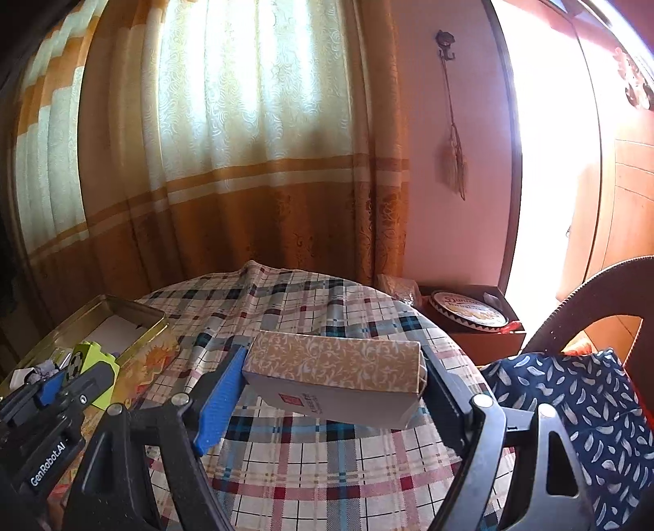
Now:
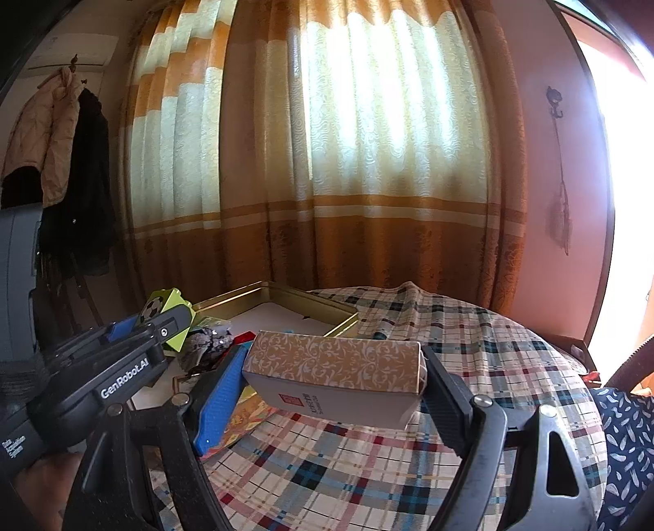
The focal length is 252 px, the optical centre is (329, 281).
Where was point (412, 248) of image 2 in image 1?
[272, 218]
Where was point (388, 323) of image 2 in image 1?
[218, 317]
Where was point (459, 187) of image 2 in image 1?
[322, 142]
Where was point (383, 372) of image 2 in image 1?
on the gripper
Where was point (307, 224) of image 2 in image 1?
[165, 214]
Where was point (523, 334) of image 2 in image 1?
[388, 309]
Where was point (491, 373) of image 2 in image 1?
hidden
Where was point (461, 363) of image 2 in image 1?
hidden
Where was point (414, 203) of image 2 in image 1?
[269, 168]
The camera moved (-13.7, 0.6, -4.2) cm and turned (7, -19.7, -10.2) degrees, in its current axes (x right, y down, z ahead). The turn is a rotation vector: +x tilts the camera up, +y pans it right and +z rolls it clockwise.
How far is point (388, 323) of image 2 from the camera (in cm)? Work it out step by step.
Same point in image 1: (218, 317)
Lens distortion: too large to triangulate
Depth ≈ 37.5 cm
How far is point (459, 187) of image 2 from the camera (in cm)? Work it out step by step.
Same point in image 1: (322, 142)
Lens distortion: too large to triangulate
Depth ≈ 61.9 cm
